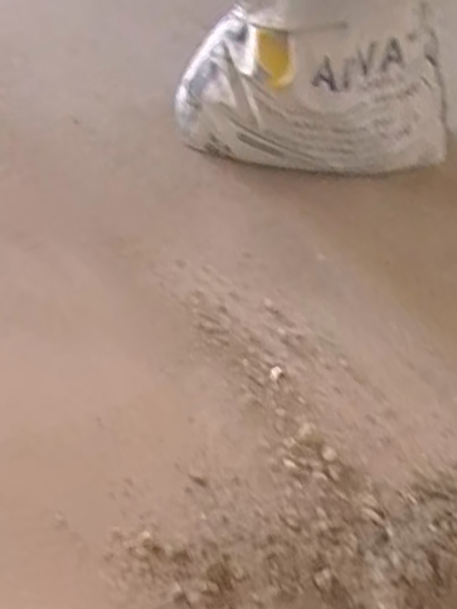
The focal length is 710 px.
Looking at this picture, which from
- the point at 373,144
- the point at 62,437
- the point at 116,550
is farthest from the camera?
the point at 373,144

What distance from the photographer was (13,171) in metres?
0.86

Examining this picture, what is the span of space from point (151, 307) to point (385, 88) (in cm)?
33.9

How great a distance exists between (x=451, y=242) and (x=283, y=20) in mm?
320

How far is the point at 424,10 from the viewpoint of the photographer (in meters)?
0.72

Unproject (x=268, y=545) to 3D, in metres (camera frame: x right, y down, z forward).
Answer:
(0.032, 0.195, 0.589)

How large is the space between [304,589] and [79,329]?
0.33 metres

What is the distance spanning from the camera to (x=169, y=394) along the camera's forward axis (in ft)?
2.22

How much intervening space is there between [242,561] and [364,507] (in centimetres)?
11.7

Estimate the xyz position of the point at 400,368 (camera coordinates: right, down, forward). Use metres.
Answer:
(0.171, 0.062, 0.719)

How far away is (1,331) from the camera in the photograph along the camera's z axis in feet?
2.33

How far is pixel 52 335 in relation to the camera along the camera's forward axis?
0.71m

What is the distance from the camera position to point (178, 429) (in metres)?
0.65

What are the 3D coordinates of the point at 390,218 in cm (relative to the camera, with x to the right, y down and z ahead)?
(18.8, -10.1, 82.2)

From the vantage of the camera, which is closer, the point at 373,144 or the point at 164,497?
the point at 164,497

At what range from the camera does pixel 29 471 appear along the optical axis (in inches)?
24.50

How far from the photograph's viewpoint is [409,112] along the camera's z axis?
2.611 feet

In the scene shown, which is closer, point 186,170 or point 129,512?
point 129,512

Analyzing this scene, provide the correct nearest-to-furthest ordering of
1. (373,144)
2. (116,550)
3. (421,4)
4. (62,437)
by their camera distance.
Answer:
(116,550)
(62,437)
(421,4)
(373,144)

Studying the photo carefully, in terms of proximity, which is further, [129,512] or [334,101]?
[334,101]

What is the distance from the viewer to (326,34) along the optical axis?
67.0 centimetres

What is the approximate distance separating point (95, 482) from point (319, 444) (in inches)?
7.98

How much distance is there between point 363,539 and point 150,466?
18.9cm
